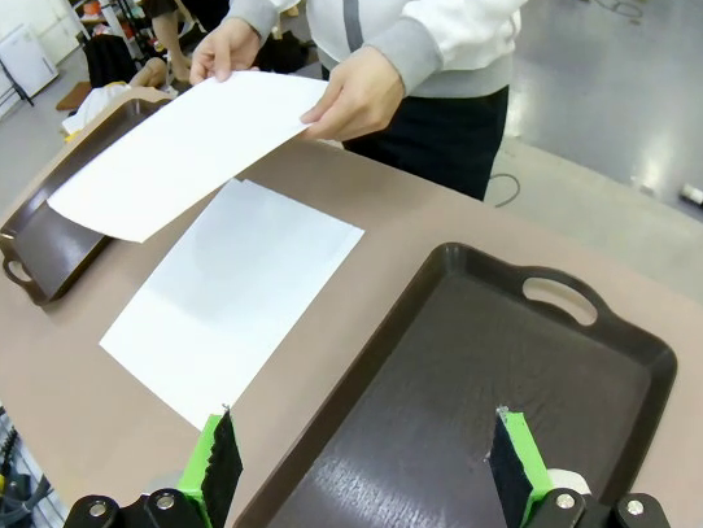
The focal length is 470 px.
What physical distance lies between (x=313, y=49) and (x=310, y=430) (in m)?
2.402

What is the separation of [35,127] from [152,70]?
1.248 meters

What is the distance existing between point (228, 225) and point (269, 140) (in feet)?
0.662

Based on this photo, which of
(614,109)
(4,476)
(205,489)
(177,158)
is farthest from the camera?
(614,109)

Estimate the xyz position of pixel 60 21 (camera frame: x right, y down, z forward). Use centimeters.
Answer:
(-263.6, -221.8, 324.4)

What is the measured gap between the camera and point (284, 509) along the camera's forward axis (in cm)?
39.4

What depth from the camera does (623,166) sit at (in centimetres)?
164.5

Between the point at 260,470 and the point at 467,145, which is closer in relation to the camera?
the point at 260,470

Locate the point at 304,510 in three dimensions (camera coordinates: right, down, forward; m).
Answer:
(-0.045, 0.228, 0.391)

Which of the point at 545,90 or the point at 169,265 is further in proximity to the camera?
the point at 545,90

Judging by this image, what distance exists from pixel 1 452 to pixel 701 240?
6.986 feet

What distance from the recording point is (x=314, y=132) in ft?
1.490

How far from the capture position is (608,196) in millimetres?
1577

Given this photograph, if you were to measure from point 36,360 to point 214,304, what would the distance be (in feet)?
0.986

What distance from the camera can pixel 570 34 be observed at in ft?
7.221

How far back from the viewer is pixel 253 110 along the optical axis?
0.491 meters

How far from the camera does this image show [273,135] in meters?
0.448

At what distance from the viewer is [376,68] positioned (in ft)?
1.448

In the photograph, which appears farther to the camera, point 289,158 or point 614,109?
point 614,109

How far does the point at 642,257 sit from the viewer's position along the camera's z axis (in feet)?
4.641

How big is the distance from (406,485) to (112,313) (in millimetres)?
437

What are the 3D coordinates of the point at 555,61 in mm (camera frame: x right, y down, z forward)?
(1026, -1040, 2070)

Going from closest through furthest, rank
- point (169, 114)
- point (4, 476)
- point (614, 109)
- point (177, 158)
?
point (177, 158) < point (169, 114) < point (4, 476) < point (614, 109)
